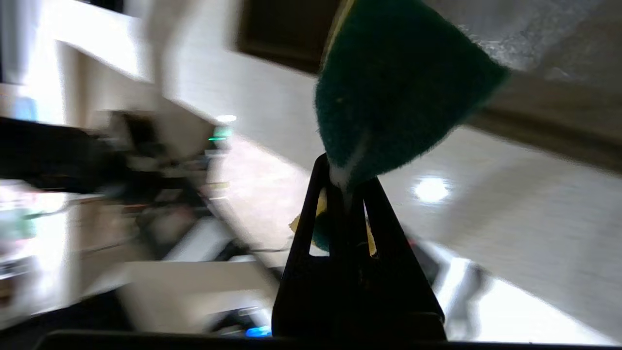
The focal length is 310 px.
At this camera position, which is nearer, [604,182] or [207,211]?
[604,182]

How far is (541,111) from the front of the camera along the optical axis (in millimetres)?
363

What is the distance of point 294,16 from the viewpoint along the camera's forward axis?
446 millimetres

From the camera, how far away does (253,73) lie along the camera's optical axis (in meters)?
0.388

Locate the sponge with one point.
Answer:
[398,88]

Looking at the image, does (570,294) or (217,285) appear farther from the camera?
(217,285)

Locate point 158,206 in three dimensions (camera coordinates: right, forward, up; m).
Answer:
(-0.274, 0.561, -0.054)

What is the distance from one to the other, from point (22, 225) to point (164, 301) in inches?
57.78

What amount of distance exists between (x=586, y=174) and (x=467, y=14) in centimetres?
28.9

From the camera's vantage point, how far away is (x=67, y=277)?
1.216 m

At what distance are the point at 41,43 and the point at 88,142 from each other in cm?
85.5

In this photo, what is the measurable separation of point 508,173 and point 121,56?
71.0 centimetres

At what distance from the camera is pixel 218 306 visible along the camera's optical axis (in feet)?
1.045

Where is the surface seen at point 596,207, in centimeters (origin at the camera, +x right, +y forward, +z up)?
(18.2, 19.8, -2.0)

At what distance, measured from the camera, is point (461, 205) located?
25.0cm

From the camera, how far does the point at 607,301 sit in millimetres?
200

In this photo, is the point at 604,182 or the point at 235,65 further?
the point at 235,65

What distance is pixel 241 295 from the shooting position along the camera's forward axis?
364 mm
